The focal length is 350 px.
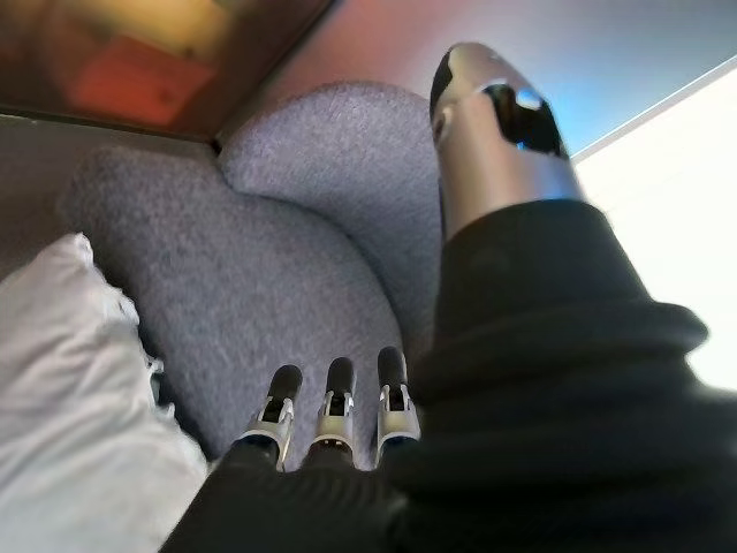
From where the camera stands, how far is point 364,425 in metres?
0.551

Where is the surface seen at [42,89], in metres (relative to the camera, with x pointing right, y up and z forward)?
(-0.692, 0.416, 0.747)

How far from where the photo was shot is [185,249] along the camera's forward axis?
0.445m

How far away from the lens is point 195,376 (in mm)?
403

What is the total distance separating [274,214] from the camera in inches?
25.12

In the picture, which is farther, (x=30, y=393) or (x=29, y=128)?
(x=29, y=128)

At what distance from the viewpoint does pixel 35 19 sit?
622 mm

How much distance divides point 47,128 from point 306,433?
2.934 feet

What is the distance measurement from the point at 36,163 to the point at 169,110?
15.70 inches

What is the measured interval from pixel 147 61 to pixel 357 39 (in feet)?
1.791

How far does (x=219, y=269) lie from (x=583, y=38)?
3.170 feet

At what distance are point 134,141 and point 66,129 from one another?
165 mm

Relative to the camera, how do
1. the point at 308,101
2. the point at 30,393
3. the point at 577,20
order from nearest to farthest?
the point at 30,393 → the point at 308,101 → the point at 577,20

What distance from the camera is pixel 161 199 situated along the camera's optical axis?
1.495ft

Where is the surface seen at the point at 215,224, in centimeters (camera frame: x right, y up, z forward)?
(-21.4, 8.5, 50.5)

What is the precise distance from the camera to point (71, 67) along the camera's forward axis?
2.445ft

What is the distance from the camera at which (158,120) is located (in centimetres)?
102.1

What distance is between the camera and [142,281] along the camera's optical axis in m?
0.410

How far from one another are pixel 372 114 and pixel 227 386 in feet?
1.666

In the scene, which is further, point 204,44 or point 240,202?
point 204,44

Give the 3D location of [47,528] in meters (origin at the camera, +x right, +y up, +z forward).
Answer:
(-0.273, -0.209, 0.300)

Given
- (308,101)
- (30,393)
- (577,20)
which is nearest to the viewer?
(30,393)

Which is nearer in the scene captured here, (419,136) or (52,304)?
(52,304)
